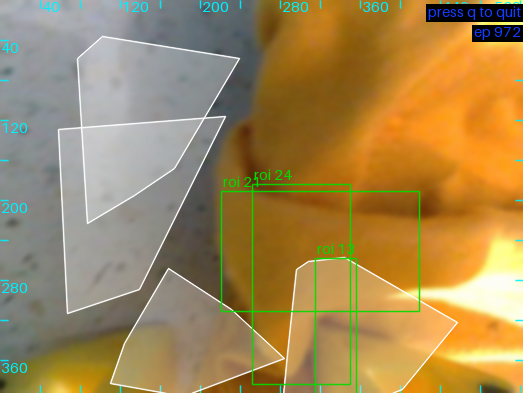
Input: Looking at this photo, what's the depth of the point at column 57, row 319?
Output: roughly 7.3 centimeters
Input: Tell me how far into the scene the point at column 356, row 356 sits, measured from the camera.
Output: roughly 7.3 centimeters
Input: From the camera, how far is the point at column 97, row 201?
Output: roughly 7.3 centimeters
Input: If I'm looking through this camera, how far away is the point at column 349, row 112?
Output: roughly 6.6 centimeters
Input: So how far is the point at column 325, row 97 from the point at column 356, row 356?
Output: roughly 4.6 centimeters
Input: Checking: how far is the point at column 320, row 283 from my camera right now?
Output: roughly 6.7 centimeters
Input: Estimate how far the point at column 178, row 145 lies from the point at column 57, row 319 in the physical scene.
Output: roughly 4.1 centimeters
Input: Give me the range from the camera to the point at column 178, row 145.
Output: roughly 7.9 centimeters
